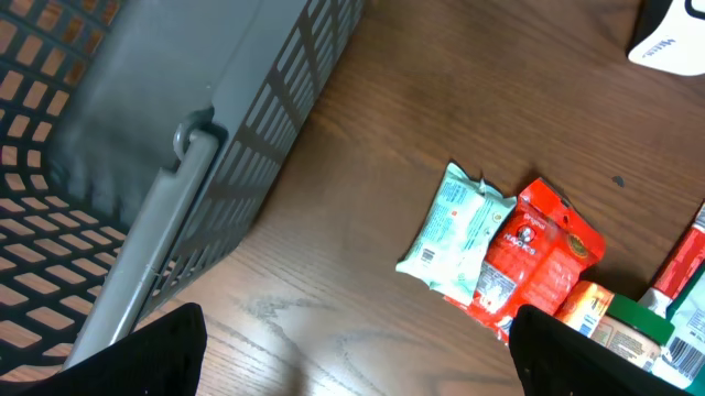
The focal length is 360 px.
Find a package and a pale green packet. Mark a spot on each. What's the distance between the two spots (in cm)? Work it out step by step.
Package: at (546, 245), depth ≈ 36.6 cm
Pale green packet: at (470, 208), depth ≈ 37.9 cm
Gap in the image plane ≈ 8.4 cm
Depth gap = 37.9 - 36.6 = 1.3 cm
Distance = √(gap in the image plane² + depth gap²) = √(8.4² + 1.3²) = 8.5 cm
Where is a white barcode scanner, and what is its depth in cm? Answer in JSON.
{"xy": [669, 34], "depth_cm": 36.0}
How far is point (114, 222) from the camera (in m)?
0.373
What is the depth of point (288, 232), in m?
0.408
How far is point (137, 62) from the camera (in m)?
0.388
